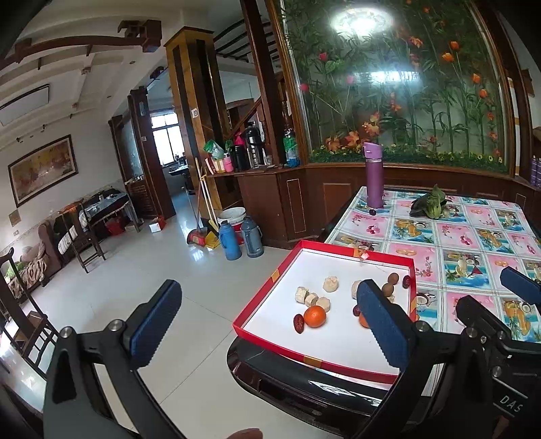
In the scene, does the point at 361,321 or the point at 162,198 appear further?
the point at 162,198

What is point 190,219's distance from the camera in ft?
10.320

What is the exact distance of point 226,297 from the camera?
1.451m

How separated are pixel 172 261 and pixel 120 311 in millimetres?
818

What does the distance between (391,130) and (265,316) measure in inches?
58.50

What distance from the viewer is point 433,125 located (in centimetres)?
99.6

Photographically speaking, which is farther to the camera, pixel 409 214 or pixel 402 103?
pixel 402 103

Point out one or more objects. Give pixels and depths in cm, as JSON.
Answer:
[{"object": "tray", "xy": [257, 300], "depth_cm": 34.1}, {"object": "orange", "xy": [314, 316], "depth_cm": 27.8}]

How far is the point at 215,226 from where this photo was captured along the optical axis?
88.16 inches

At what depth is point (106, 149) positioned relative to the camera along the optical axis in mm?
3453

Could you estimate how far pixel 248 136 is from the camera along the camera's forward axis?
1.849 metres

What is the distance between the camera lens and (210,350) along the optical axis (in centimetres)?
103.4

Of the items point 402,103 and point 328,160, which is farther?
point 328,160

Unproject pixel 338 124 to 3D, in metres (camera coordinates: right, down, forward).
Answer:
(0.529, -0.745, 1.387)

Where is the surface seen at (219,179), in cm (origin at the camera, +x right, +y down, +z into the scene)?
(-52.7, -46.6, 216.3)

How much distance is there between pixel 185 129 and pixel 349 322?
2.356 metres

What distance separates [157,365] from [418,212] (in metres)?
1.508

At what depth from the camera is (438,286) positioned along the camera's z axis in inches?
11.41
